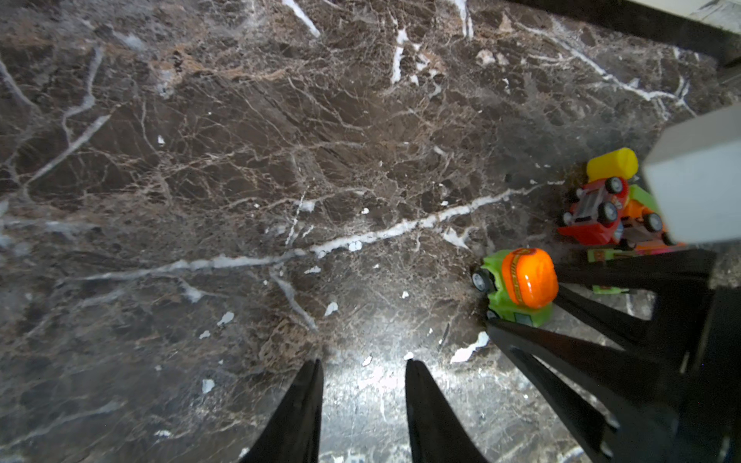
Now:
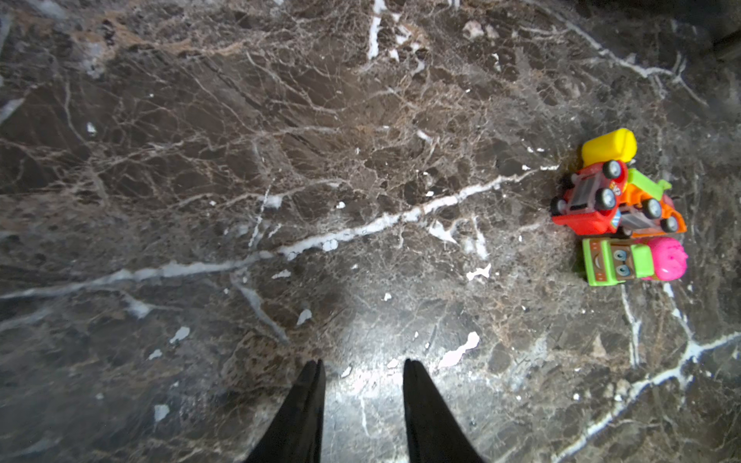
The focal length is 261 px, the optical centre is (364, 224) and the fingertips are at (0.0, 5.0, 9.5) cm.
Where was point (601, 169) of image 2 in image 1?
[604, 184]
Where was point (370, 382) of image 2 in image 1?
[388, 371]
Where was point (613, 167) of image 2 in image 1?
[614, 183]
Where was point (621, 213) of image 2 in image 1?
[623, 226]
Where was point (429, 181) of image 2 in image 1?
[444, 192]
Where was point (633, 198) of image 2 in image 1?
[635, 212]
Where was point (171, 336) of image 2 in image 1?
[218, 319]
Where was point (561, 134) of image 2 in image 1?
[567, 152]
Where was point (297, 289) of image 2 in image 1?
[326, 283]
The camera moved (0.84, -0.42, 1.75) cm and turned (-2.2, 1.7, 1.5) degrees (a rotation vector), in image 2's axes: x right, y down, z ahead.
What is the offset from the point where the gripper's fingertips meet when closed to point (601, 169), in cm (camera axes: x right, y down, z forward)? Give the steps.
Match in image 1: (604, 184)
Lens distortion: small
Without the rotation = (604, 184) rotated by (2.2, -1.7, -1.5) degrees = (590, 169)
Parallax in x = 590 - 601 = -11 px
Pixels from centre = 590 - 364 = 226 px
Depth = (focal length * move right - pixels from centre * move ahead) / parallax = (261 * 0.84 - 226 * 1.75) / (-11) = (219.24 - 395.5) / (-11) = -176.26 / (-11) = 16.0 cm
Right of the camera ≈ 14.6 cm
Down from the camera ≈ -3.2 cm
Offset = (right, down, depth) - fingertips = (14.6, -3.2, 16.0) - (0.0, 5.0, 9.5) = (14.6, -8.2, 6.5) cm
Would closing now pinch that exact spot? no
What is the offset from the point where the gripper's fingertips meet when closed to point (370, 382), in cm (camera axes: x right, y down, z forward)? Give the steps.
Match in image 1: (388, 371)
Lens distortion: small
Without the rotation = (388, 371) rotated by (2.2, -1.7, -1.5) degrees = (383, 357)
Parallax in y = 357 - 382 = -25 px
Pixels from centre = 357 - 224 = 133 px
Depth = (focal length * move down - pixels from centre * move ahead) / parallax = (261 * (-0.42) - 133 * 1.75) / (-25) = (-109.62 - 232.75) / (-25) = -342.37 / (-25) = 13.7 cm
Right of the camera ≈ 0.3 cm
Down from the camera ≈ 7.8 cm
Offset = (right, down, depth) - fingertips = (0.3, 7.8, 13.7) - (0.0, 5.0, 9.5) = (0.3, 2.8, 4.2) cm
Would closing now pinch that exact spot? no
